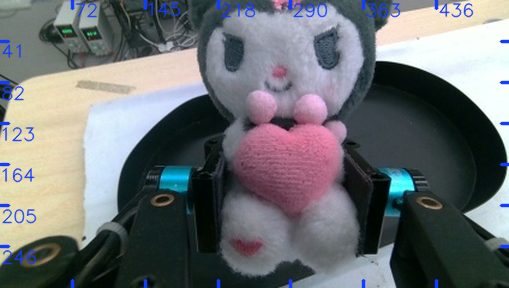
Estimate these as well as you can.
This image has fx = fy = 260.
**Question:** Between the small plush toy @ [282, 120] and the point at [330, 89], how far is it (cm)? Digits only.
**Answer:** 1.8

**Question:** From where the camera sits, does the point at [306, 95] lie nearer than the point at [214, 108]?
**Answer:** yes

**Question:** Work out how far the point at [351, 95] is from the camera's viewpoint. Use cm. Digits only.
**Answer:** 8.9

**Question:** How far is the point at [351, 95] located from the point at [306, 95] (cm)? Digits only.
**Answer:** 1.7

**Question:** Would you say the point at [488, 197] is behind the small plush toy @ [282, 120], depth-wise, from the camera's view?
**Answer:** yes

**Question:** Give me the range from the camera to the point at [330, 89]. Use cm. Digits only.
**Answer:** 8.5

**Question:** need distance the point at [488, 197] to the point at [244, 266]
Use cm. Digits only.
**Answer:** 20.2

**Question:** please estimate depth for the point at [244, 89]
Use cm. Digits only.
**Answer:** 8.6

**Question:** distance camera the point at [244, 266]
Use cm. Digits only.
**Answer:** 8.2

